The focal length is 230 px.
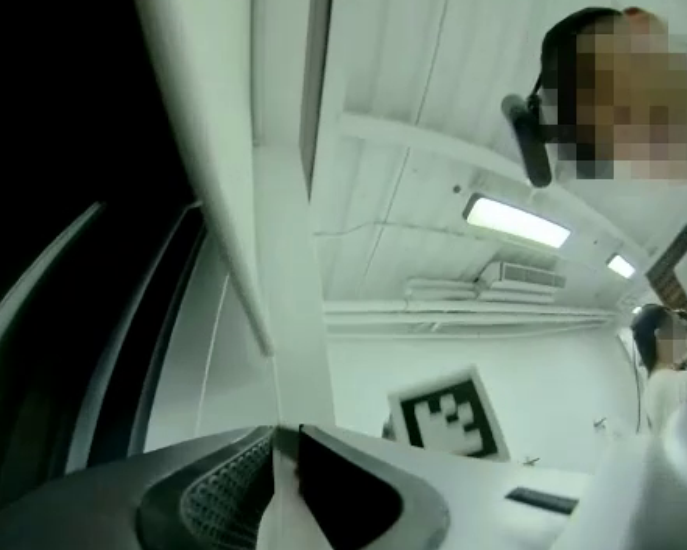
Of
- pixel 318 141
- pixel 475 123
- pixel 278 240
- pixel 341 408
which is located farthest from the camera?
pixel 341 408

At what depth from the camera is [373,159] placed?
159.8cm

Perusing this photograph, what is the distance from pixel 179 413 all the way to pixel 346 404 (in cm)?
212.0

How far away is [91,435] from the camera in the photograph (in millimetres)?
116

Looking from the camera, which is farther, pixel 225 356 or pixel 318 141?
pixel 318 141

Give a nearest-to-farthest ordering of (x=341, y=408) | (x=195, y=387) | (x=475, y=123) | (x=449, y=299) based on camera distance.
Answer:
(x=195, y=387) → (x=475, y=123) → (x=341, y=408) → (x=449, y=299)

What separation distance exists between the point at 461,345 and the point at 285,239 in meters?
2.956

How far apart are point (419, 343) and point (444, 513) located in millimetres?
2855

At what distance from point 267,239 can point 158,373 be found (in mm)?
338

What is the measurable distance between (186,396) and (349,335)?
2.310 meters

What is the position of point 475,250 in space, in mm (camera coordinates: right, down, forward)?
(1359, -279, 2383)

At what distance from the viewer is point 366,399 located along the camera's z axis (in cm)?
211.0

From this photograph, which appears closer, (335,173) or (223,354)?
(223,354)

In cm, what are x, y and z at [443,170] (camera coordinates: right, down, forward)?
(75.6, -78.4, 173.3)

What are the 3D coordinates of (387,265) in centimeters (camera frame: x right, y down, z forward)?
(42.3, -9.4, 233.6)

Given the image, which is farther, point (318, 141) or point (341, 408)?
point (341, 408)

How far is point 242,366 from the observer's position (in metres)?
0.278

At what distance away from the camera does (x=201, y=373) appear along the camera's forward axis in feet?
0.843

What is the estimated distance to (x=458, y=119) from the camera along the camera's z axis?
1421 millimetres

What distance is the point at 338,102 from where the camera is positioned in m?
1.082

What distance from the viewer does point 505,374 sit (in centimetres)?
266.7

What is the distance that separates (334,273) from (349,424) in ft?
4.731

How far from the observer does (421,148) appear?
52.42 inches
